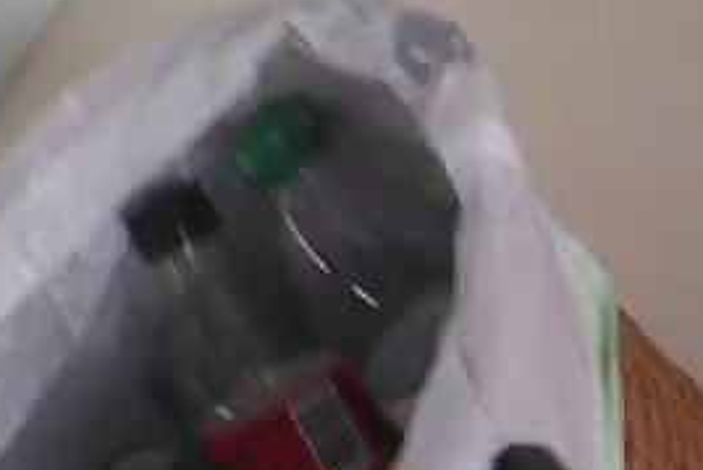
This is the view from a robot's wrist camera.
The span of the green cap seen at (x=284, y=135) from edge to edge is 0.9 inches.
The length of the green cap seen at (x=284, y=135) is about 1.3 inches.
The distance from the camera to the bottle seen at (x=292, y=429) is 17.5 inches.
